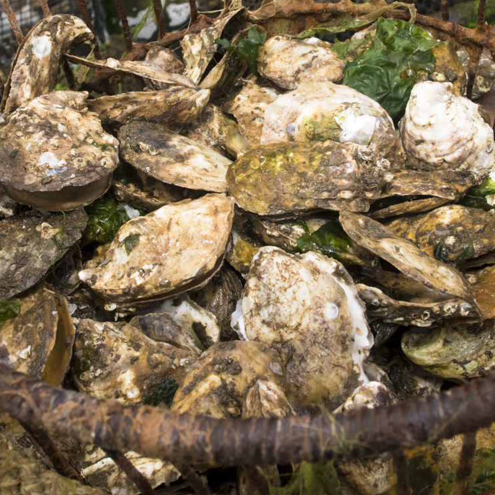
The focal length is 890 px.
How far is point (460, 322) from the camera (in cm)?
47.6
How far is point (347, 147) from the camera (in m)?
0.532
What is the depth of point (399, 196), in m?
0.540
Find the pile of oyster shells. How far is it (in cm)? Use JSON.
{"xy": [276, 244], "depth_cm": 53.7}
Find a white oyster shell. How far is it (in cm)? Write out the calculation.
Position in the image: (306, 323)
Edges: (265, 246), (345, 398)
Span in pixels = √((345 − 265)² + (398 − 246)²) = 172 px
True span ≈ 9.1 cm
Depth = focal length × true span / span in pixels = 890 × 9.1 / 172 = 47.1 cm
